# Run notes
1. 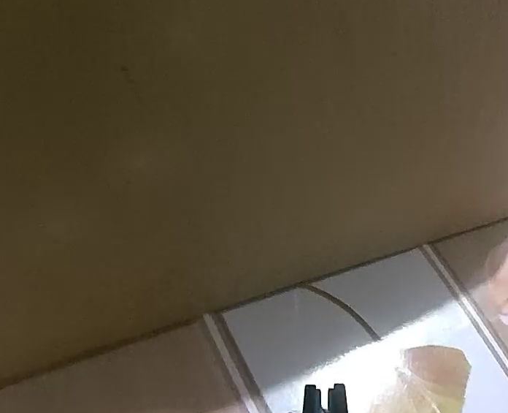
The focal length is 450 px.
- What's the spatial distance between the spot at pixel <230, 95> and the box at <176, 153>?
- 1.4 centimetres
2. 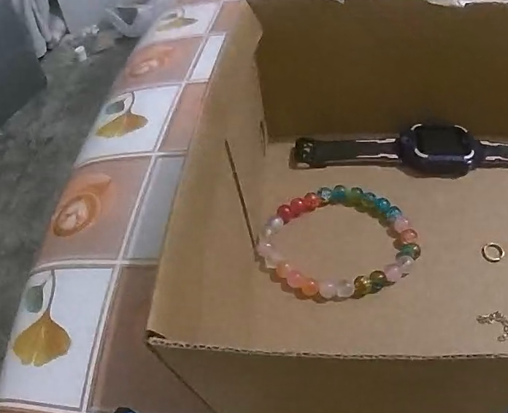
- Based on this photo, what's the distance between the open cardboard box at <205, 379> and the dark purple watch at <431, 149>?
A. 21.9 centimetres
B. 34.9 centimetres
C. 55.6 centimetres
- A
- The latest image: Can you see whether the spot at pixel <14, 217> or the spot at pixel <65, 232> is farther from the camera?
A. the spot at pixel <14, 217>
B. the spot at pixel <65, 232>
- A
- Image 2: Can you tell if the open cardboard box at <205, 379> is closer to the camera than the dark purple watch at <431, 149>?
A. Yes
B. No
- A
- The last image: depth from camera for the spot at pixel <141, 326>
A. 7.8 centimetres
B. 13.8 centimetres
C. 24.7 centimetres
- C
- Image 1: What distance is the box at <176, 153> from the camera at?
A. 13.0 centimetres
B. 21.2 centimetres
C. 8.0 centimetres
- C
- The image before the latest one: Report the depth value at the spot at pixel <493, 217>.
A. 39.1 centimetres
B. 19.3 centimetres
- B
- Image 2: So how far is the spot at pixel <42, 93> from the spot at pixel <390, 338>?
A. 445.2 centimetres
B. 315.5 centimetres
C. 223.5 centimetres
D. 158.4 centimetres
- D
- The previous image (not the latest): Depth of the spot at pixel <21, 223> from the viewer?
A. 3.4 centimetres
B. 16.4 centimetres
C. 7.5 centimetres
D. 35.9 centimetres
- C
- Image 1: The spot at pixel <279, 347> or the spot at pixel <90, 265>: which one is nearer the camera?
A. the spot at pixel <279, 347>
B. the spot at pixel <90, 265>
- B
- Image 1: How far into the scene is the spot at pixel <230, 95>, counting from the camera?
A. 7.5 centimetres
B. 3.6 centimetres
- A
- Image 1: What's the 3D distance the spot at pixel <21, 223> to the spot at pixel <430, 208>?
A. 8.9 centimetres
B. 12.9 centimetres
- B
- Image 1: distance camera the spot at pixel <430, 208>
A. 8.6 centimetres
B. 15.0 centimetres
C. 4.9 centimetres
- B
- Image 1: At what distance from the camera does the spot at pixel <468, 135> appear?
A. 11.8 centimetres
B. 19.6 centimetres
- A
